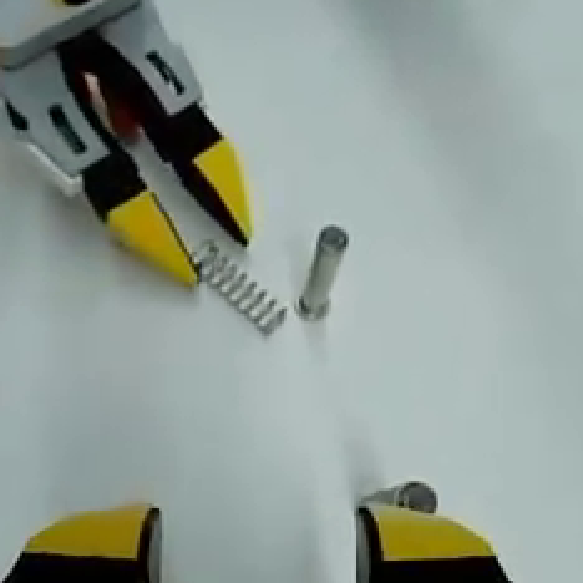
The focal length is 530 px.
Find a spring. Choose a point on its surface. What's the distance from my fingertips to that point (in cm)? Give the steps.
Where the fingertips would meet: at (252, 525), depth ≈ 12.5 cm
Spring: at (215, 267), depth ≈ 25.3 cm
Ahead = object depth - fingertip depth = 25.3 - 12.5 = 12.8 cm
Right of the fingertips ≈ -1.4 cm
Down from the fingertips ≈ -7.0 cm
Straight-line distance = sqrt(ahead^2 + right^2 + down^2) = sqrt(12.8^2 + (-1.4)^2 + (-7.0)^2) = 14.7 cm
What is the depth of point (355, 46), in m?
0.350
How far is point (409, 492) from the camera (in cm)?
16.1
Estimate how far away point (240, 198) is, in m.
0.241
